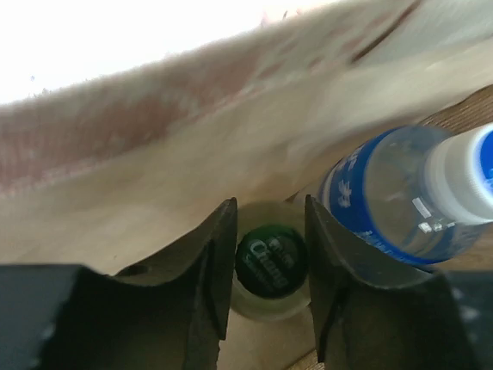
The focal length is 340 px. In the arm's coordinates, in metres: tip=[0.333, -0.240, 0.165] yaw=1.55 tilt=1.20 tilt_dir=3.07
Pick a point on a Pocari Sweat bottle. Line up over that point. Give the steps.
Pocari Sweat bottle: pixel (419, 191)
Going straight down, the gripper lands at: (270, 206)
Gap right in the image ≈ 0.052 m
Gap up in the image ≈ 0.000 m
Image right, in the arm's axes = (cos(yaw), sin(yaw)) = (cos(1.55), sin(1.55)) = (0.021, 1.000)
Image up, in the arm's axes = (-sin(yaw), cos(yaw)) = (-1.000, 0.021)
Move = gap right × image right + gap up × image up = 0.052 × (0.021, 1.000) + 0.000 × (-1.000, 0.021) = (0.001, 0.052) m
New position = tip + move = (0.333, -0.240) + (0.001, 0.052) = (0.334, -0.188) m
Distance to move = √(0.001² + 0.052²) = 0.052 m
Lined up before moving (within 0.02 m)? 0.052 ≥ 0.02, so no
